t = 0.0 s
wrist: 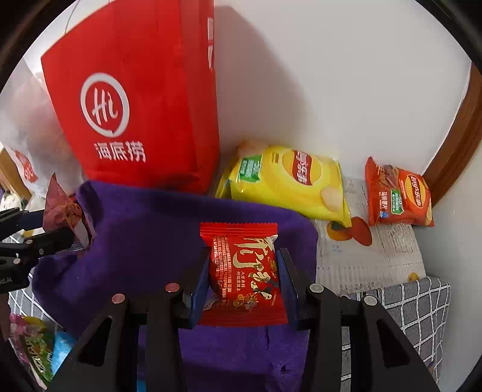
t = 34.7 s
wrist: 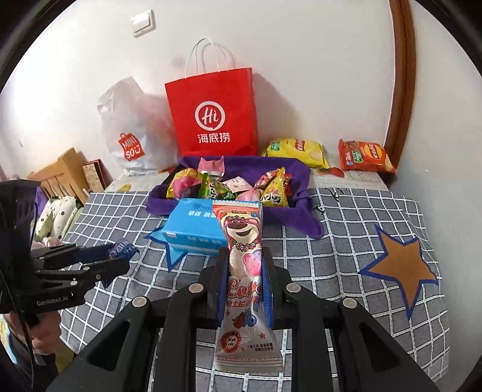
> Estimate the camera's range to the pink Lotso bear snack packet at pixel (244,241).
0.115m
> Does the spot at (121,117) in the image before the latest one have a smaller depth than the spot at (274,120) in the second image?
yes
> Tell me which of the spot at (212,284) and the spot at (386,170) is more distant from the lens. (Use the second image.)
the spot at (386,170)
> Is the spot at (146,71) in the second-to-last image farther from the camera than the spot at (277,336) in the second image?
no
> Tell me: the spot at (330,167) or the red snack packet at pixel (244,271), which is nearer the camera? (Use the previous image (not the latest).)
the red snack packet at pixel (244,271)
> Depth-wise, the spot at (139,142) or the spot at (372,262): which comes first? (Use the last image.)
the spot at (372,262)
